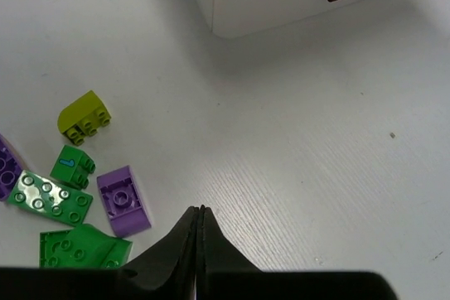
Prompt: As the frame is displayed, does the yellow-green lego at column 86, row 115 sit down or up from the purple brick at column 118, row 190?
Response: up

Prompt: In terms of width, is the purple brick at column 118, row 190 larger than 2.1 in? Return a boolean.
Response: false

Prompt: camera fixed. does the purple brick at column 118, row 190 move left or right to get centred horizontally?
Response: right

